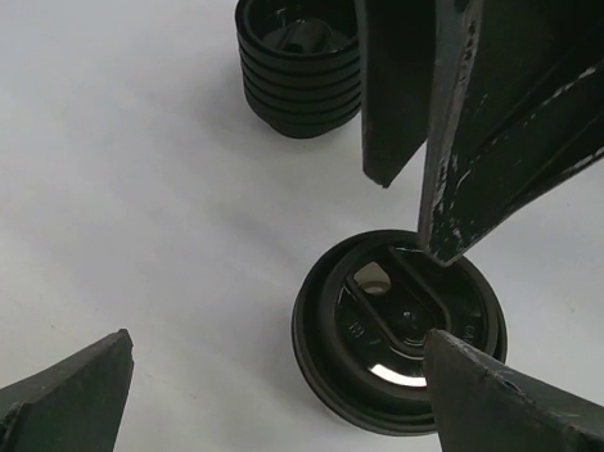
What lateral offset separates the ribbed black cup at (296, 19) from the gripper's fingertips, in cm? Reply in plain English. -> With respect to the gripper tips, the lateral displacement of the ribbed black cup at (296, 19) is 1.2 centimeters right.
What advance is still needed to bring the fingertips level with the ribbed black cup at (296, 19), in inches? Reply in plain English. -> Along the tool axis, the ribbed black cup at (296, 19) sits beyond the tool tip by 10.7 inches.
